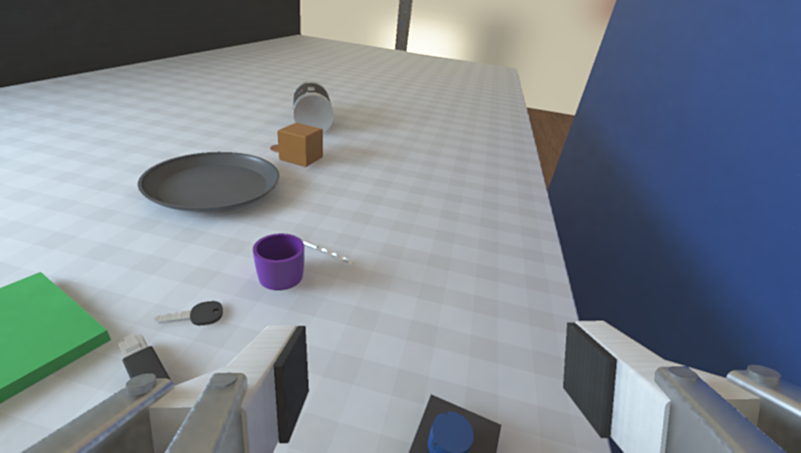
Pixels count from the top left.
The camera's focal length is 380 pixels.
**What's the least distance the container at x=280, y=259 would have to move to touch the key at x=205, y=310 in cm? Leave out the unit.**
3

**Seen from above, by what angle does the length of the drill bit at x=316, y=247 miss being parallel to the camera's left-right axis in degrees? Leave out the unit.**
27

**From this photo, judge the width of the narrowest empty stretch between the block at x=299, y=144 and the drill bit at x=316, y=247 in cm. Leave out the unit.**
15

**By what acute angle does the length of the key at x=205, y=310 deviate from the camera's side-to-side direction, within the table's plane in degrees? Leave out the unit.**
17

